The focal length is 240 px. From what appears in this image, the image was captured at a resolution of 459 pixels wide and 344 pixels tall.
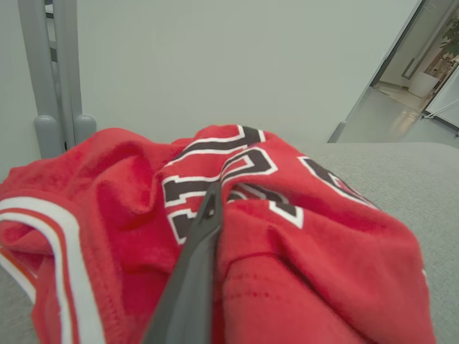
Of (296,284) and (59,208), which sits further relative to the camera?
(59,208)

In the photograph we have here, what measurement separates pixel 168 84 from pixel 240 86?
0.197 metres

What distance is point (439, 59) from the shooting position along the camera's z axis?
330.5cm

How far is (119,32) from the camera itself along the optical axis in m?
0.408

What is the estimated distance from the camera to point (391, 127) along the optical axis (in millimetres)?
2292

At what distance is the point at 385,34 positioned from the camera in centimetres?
76.1

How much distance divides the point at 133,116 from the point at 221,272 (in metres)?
0.525

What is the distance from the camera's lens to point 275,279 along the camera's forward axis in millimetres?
62

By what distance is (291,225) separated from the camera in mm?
76

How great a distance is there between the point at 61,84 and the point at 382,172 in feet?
1.860

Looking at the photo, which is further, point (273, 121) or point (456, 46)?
point (456, 46)

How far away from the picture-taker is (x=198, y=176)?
10.3 centimetres

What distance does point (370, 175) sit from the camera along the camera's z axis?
0.331 metres

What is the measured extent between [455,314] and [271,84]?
0.606 metres

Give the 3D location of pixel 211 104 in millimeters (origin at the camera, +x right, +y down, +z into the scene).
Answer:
(-47, -175, 606)

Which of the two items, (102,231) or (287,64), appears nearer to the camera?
(102,231)

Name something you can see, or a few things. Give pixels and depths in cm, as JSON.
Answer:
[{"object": "jersey", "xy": [294, 249], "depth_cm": 6.8}]

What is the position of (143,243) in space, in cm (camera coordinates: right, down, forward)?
(-3.6, 3.0, 9.7)
